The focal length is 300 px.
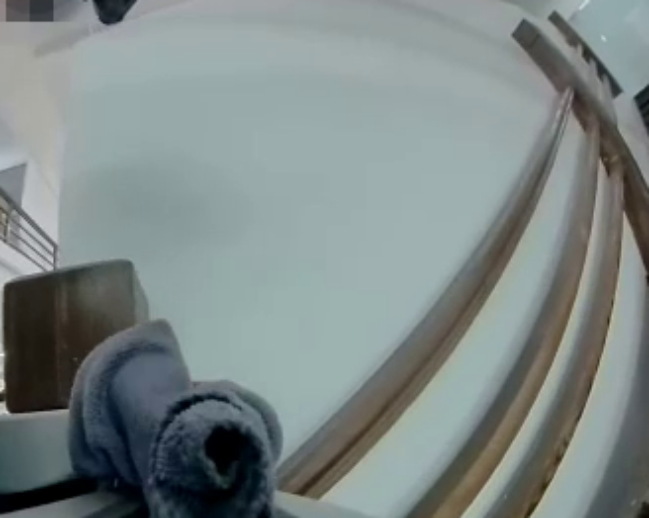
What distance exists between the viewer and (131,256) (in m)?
0.40

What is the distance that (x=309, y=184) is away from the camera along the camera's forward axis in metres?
0.56

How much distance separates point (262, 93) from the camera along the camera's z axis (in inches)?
25.26

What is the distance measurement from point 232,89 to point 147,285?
1.551ft

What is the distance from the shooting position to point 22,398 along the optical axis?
0.536ft

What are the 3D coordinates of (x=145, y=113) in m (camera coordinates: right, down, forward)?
(-0.326, -0.315, 0.529)

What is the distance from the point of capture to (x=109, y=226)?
0.41 metres

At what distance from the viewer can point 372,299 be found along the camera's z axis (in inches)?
20.04

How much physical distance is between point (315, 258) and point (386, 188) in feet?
0.74

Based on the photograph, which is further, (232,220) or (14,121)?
(14,121)

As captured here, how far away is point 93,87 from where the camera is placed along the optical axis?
525 mm

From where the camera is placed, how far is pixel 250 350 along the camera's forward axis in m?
0.40

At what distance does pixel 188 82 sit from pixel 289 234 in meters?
0.43

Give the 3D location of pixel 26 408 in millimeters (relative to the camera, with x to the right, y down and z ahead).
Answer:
(-273, 130, 162)

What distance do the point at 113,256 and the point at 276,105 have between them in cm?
45.5

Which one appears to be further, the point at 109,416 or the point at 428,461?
the point at 428,461

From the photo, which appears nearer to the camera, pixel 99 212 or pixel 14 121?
pixel 99 212
